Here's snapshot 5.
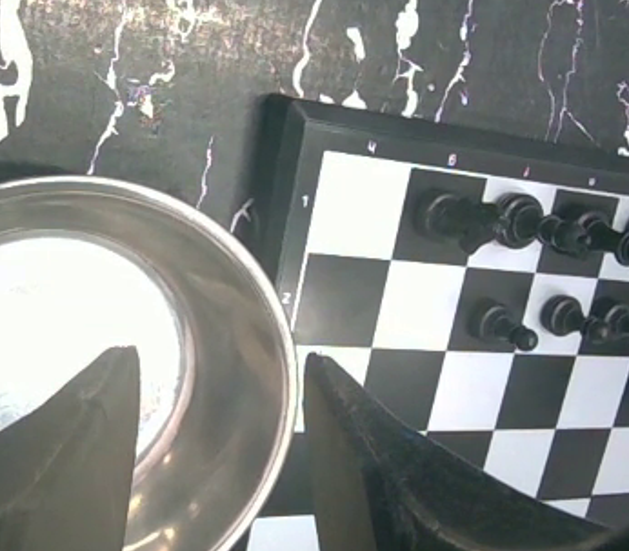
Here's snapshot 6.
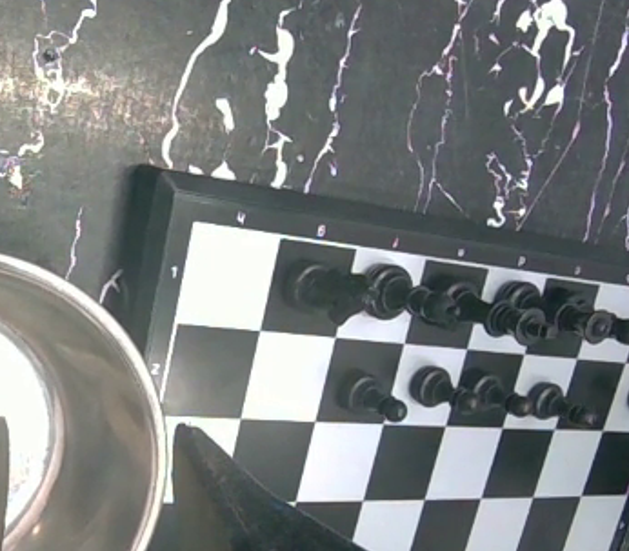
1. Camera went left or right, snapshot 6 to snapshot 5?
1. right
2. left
2.
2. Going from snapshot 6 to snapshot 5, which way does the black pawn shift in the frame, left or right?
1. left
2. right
2.
